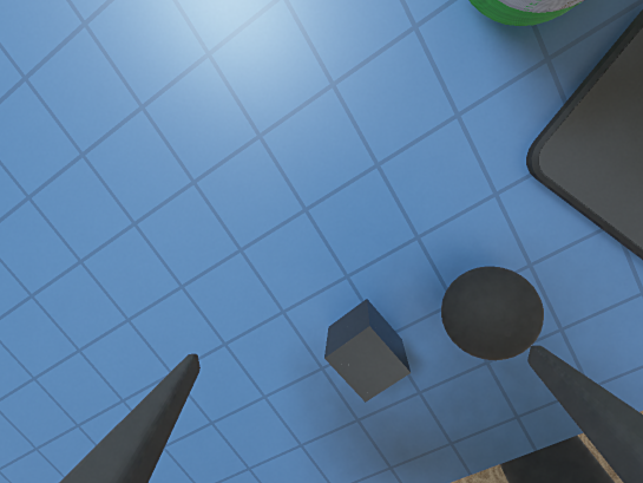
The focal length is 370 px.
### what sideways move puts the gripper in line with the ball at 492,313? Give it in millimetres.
Right 53 mm

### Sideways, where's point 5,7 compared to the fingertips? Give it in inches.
Left 5.7 in

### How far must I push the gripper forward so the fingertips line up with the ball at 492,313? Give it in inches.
Around 1.3 in

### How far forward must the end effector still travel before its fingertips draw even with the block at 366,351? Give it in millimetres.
Around 41 mm

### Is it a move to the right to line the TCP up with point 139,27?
No

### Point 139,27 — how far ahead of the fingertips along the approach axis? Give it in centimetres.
Around 9.0 cm

